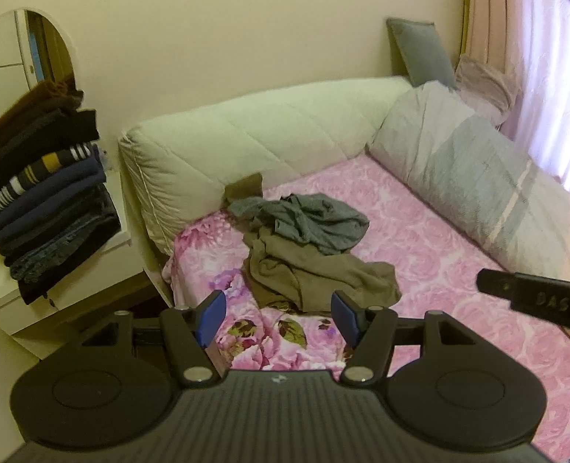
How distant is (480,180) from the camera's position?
0.70 metres

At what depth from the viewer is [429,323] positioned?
0.08 meters

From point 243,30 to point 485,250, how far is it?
40.12 inches

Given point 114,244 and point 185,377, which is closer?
point 185,377

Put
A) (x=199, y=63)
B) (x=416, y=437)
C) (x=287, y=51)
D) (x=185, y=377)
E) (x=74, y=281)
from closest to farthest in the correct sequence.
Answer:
(x=416, y=437) → (x=185, y=377) → (x=74, y=281) → (x=199, y=63) → (x=287, y=51)

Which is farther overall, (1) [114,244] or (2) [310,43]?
(2) [310,43]

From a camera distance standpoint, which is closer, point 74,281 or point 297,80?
point 74,281

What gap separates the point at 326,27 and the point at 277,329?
1.06 metres

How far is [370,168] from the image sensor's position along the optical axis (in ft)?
3.17

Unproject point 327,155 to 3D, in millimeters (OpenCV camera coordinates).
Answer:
(148, -267, 940)

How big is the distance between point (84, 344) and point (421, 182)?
93.2cm

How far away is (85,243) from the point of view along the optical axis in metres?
0.50

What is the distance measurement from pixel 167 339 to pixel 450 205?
2.841 feet

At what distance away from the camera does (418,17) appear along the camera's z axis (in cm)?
101.8

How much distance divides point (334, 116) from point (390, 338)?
3.068 feet

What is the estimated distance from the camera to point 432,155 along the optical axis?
0.80 metres

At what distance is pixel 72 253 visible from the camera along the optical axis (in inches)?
19.23

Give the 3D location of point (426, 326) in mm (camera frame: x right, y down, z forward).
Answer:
(48, 32, 81)

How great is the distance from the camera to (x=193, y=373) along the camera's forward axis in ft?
0.20

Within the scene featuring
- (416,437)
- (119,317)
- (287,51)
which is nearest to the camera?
(416,437)

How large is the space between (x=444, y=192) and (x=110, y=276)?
3.255 ft

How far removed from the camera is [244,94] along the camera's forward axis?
2.829 ft

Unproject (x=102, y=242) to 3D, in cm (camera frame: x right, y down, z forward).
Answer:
(-42.1, 2.4, 53.7)
